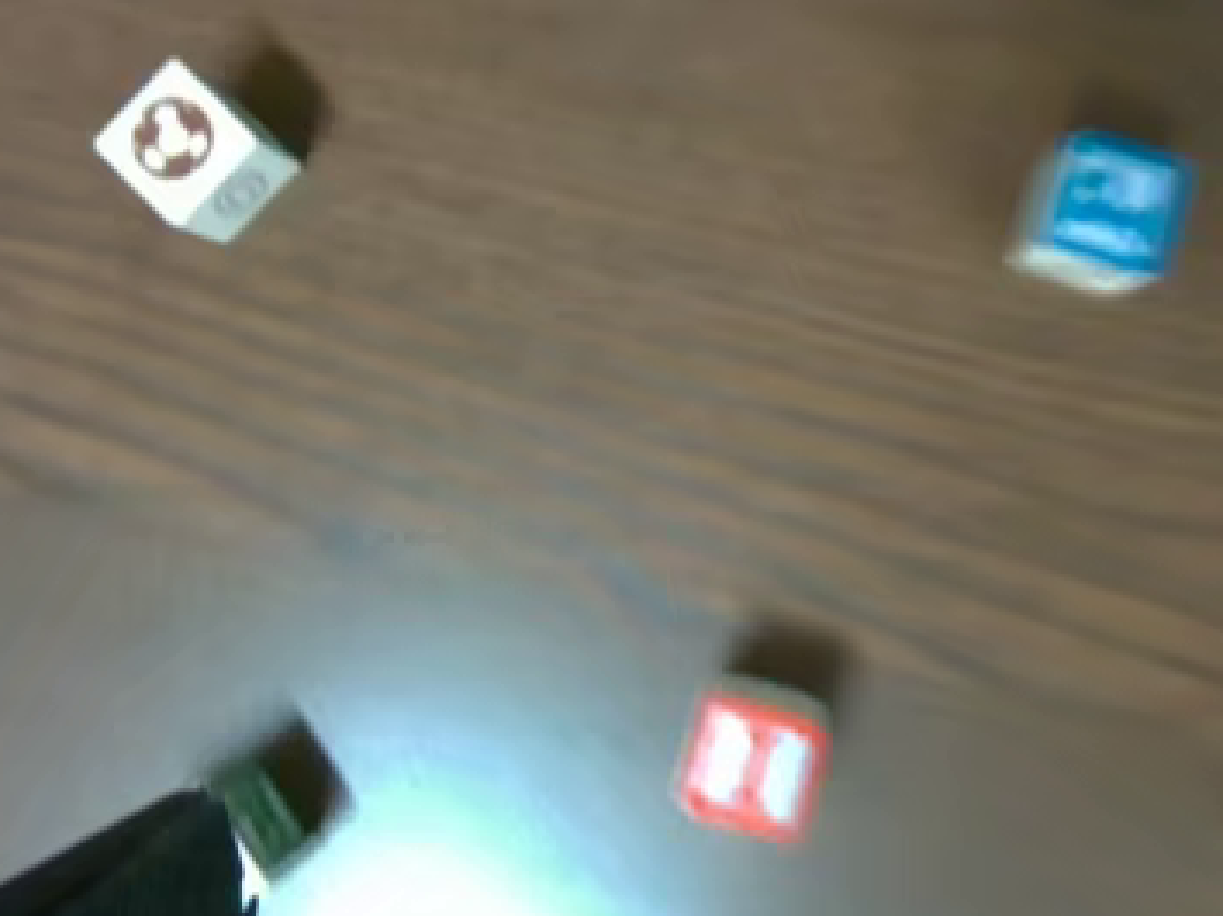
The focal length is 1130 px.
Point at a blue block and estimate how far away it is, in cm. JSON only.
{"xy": [1110, 191], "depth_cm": 27.5}
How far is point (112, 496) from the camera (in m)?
0.312
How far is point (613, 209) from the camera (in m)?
0.309
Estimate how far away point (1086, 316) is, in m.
0.306
